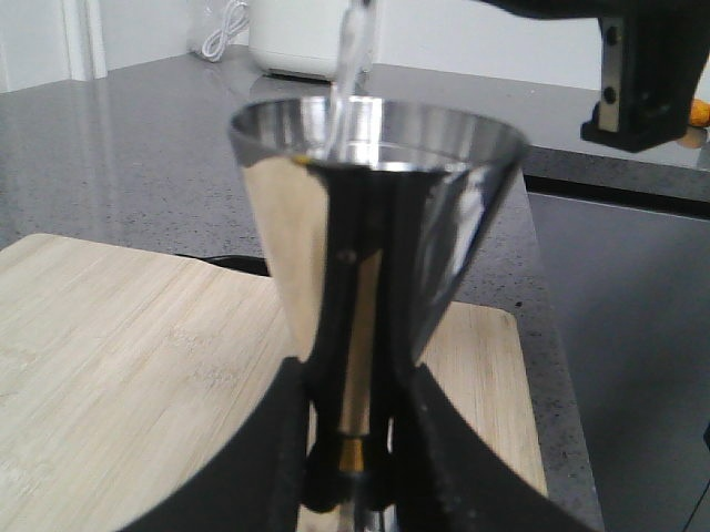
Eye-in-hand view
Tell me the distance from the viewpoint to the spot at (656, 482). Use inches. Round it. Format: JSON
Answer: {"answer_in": 34}
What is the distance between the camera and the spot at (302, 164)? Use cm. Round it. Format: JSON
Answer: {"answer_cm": 7}
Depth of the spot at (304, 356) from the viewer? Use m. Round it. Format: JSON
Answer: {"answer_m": 0.09}
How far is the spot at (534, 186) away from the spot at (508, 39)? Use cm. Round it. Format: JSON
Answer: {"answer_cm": 56}
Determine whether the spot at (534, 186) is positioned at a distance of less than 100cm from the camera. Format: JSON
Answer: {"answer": true}
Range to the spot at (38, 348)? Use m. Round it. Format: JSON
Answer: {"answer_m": 0.23}
